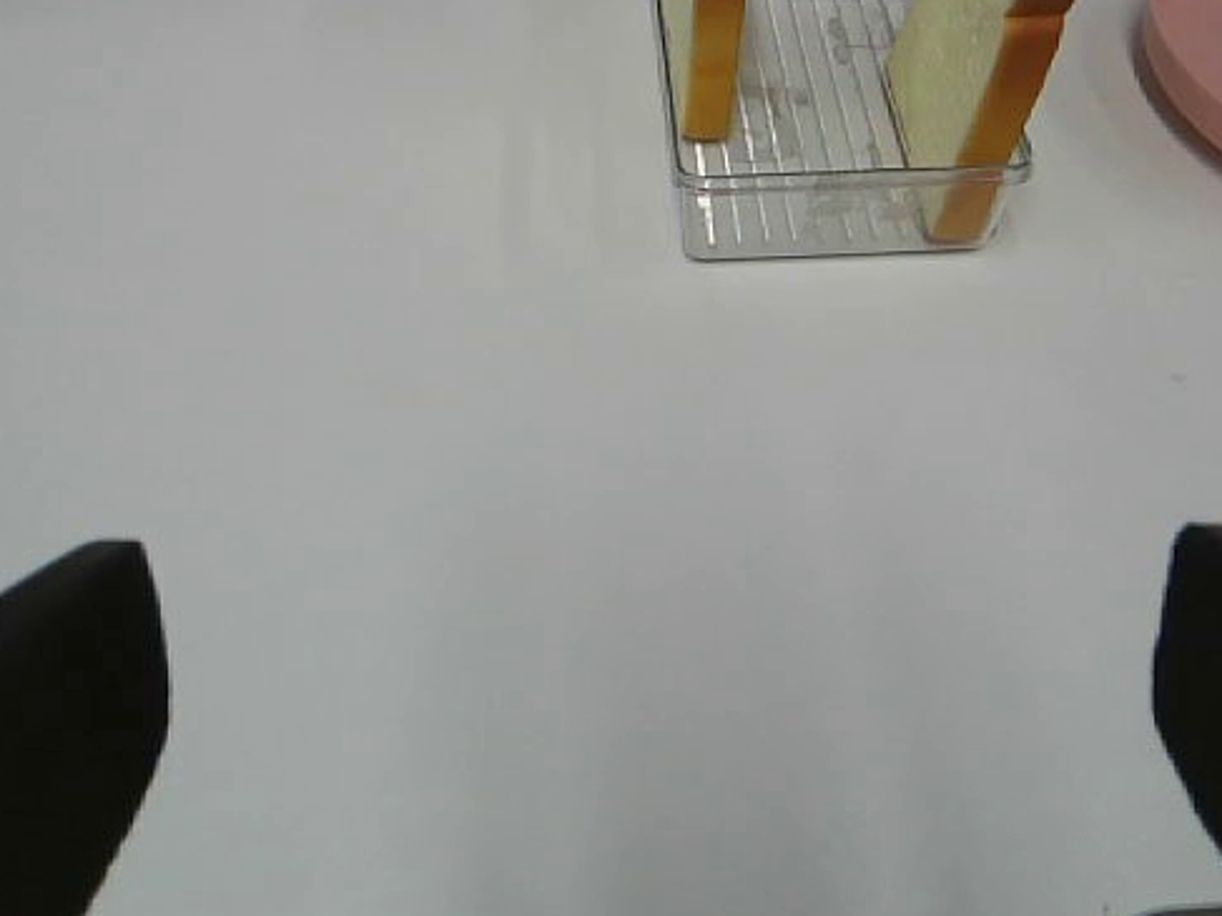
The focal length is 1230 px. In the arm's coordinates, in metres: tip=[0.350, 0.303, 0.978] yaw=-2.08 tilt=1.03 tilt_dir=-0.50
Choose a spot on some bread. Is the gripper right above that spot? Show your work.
Bread: pixel (984, 11)
Spot straight below the gripper: below the image
Error right in the image ≈ 0.116 m
Error up in the image ≈ 0.299 m
Image right, in the arm's axes = (cos(yaw), sin(yaw)) = (cos(-2.08), sin(-2.08)) = (-0.487, -0.873)
Image up, in the arm's axes = (-sin(yaw), cos(yaw)) = (0.873, -0.487)
Move = error right · image right + error up · image up = 0.116 · (-0.487, -0.873) + 0.299 · (0.873, -0.487) = (0.205, -0.247) m
New position = tip + move = (0.350, 0.303) + (0.205, -0.247) = (0.555, 0.056) m
Length of the move = √(0.205² + (-0.247)²) = 0.321 m
Lined up (within 0.02 m)? 0.321 ≥ 0.02, so no
